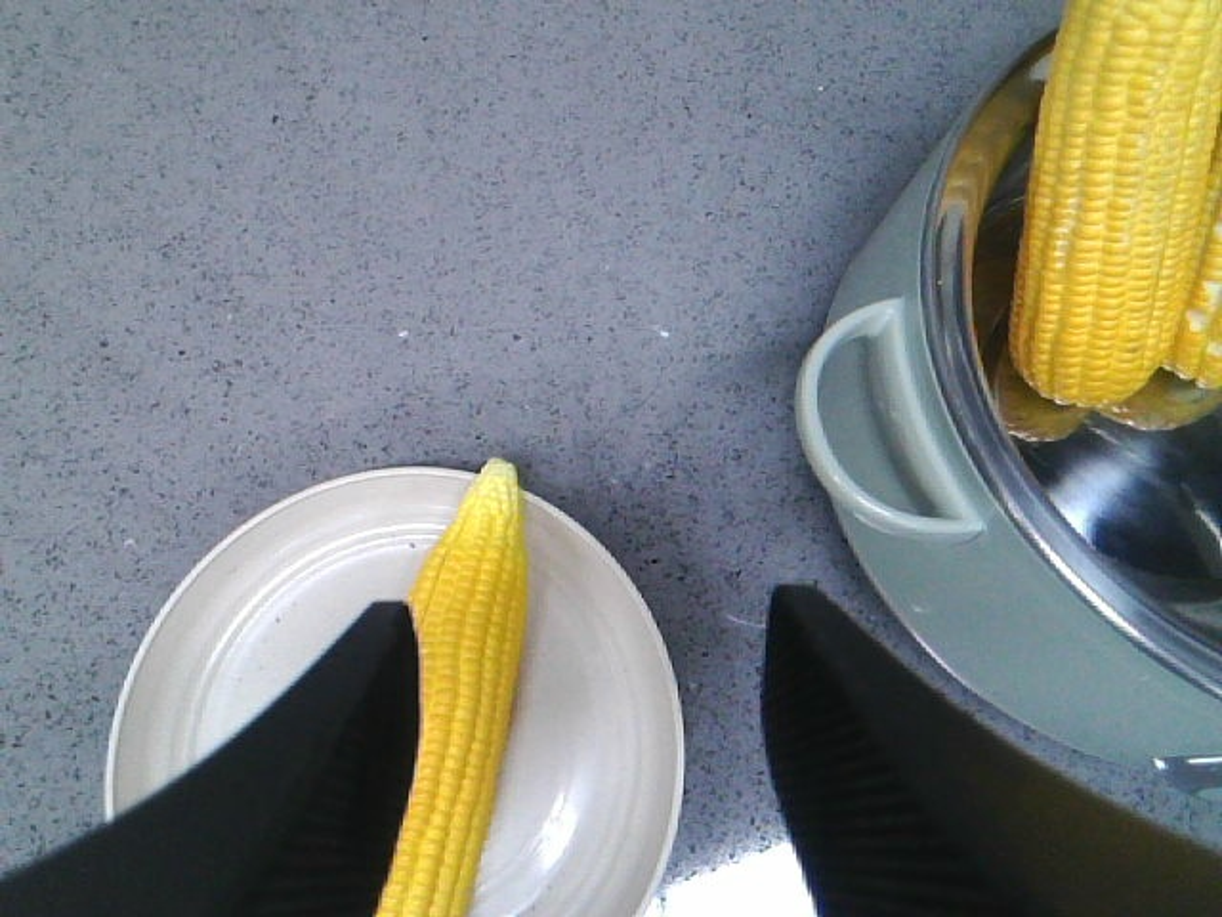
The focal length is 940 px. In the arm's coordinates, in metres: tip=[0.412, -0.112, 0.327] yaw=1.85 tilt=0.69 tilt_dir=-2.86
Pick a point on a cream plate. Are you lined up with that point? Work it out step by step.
Cream plate: pixel (592, 778)
Spot straight below the gripper: (574, 698)
Offset right in the image: about 0.007 m
Offset up in the image: about -0.028 m
Image right, in the arm's axes = (cos(yaw), sin(yaw)) = (cos(1.85), sin(1.85)) = (-0.276, 0.961)
Image up, in the arm's axes = (-sin(yaw), cos(yaw)) = (-0.961, -0.276)
Move = offset right * image right + offset up * image up = 0.007 * (-0.276, 0.961) + (-0.028) * (-0.961, -0.276) = (0.025, 0.014) m
Goal = tip + move = (0.412, -0.112) + (0.025, 0.014) = (0.437, -0.098) m
Length of the move = sqrt(0.025^2 + 0.014^2) = 0.029 m
Lined up (within 0.02 m)? 0.029 >= 0.02, so no
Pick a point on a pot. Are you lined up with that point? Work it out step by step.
Pot: pixel (1012, 553)
Spot straight below the gripper: (574, 698)
Offset right in the image: about 0.115 m
Offset up in the image: about 0.036 m
Image right, in the arm's axes = (cos(yaw), sin(yaw)) = (cos(1.85), sin(1.85)) = (-0.276, 0.961)
Image up, in the arm's axes = (-sin(yaw), cos(yaw)) = (-0.961, -0.276)
Move = offset right * image right + offset up * image up = 0.115 * (-0.276, 0.961) + 0.036 * (-0.961, -0.276) = (-0.066, 0.101) m
Goal = tip + move = (0.412, -0.112) + (-0.066, 0.101) = (0.346, -0.011) m
Length of the move = sqrt((-0.066)^2 + 0.101^2) = 0.121 m
Lined up (within 0.02 m)? 0.121 >= 0.02, so no
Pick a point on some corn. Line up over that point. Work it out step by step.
Corn: pixel (1110, 253)
Spot straight below the gripper: (574, 698)
Offset right in the image: about 0.161 m
Offset up in the image: about 0.129 m
Image right, in the arm's axes = (cos(yaw), sin(yaw)) = (cos(1.85), sin(1.85)) = (-0.276, 0.961)
Image up, in the arm's axes = (-sin(yaw), cos(yaw)) = (-0.961, -0.276)
Move = offset right * image right + offset up * image up = 0.161 * (-0.276, 0.961) + 0.129 * (-0.961, -0.276) = (-0.168, 0.119) m
Goal = tip + move = (0.412, -0.112) + (-0.168, 0.119) = (0.244, 0.007) m
Length of the move = sqrt((-0.168)^2 + 0.119^2) = 0.206 m
Lined up before moving (within 0.02 m)? 0.206 >= 0.02, so no
